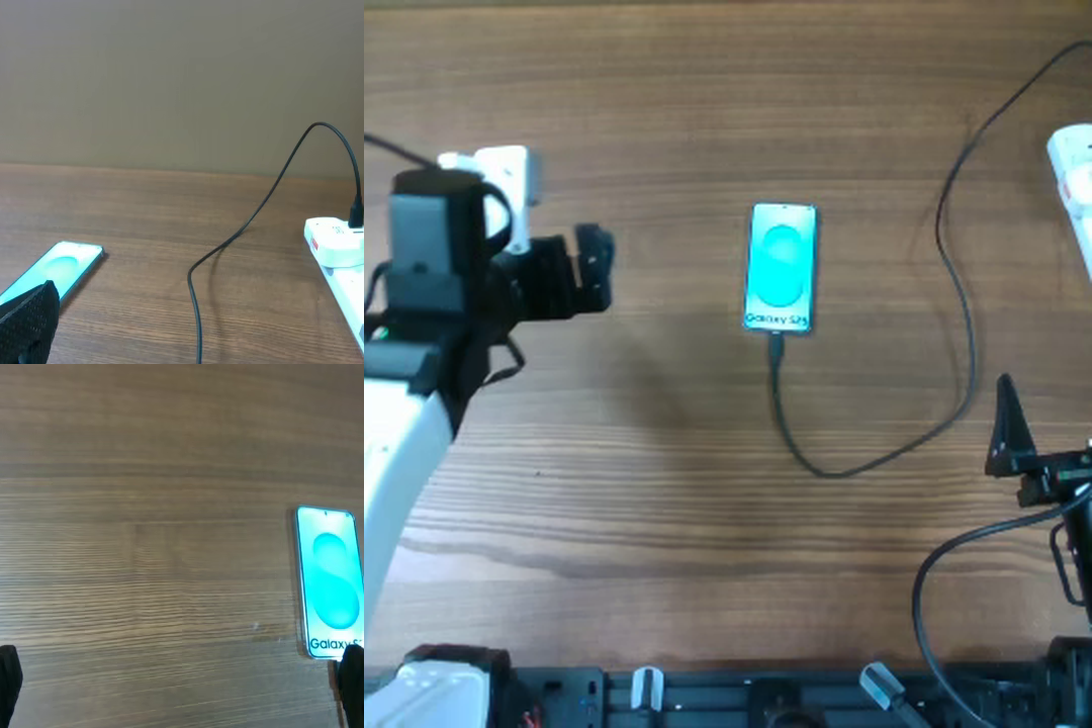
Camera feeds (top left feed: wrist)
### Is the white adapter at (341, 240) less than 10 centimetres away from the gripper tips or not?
no

